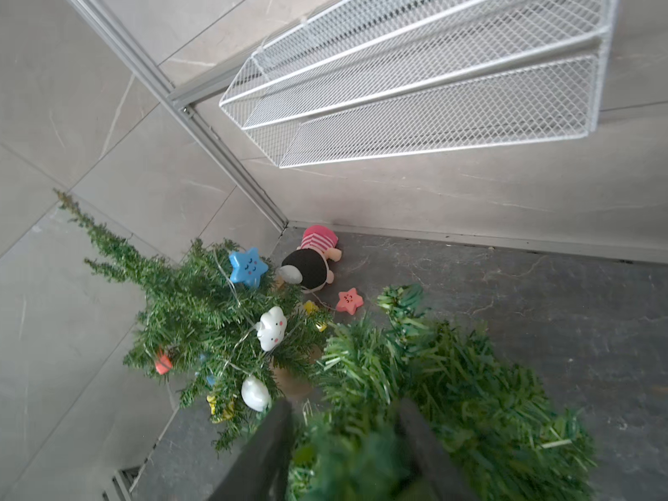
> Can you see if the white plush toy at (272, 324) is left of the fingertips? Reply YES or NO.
YES
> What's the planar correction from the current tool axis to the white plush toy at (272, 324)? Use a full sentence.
To line the gripper up with the white plush toy at (272, 324) in its own frame, it should move 10 cm to the left and 16 cm down.
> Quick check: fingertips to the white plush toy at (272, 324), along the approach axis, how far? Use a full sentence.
The along-axis distance from the fingertips to the white plush toy at (272, 324) works out to 23 cm.
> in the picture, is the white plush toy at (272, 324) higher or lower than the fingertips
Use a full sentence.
The white plush toy at (272, 324) is higher in the picture.
